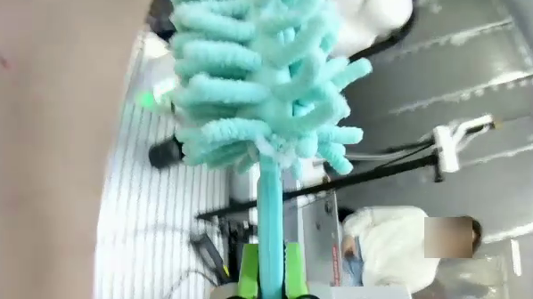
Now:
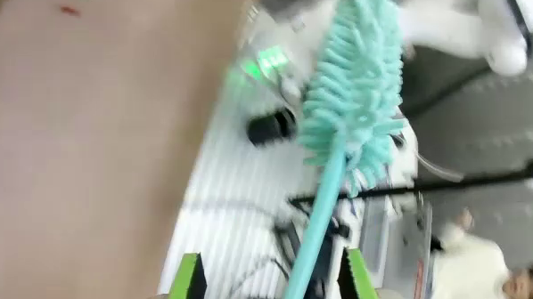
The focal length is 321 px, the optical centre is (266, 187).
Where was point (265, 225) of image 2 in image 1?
[181, 242]
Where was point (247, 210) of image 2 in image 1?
[163, 232]
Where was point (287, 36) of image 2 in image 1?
[172, 64]
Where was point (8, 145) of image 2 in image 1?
out of view
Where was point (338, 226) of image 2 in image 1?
[248, 226]
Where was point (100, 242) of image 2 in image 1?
[37, 298]
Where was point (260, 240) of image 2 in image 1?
[180, 256]
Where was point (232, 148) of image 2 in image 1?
[138, 178]
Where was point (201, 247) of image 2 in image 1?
[127, 275]
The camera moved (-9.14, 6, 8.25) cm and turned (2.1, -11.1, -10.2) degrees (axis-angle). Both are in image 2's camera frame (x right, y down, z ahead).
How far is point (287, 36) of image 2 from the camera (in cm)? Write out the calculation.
Match in image 1: (172, 64)
Lens distortion: too large to triangulate
Estimated depth ~ 79.7 cm
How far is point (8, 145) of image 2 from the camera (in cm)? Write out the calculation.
Match in image 1: out of view, so can't triangulate
Estimated depth ~ 29.9 cm
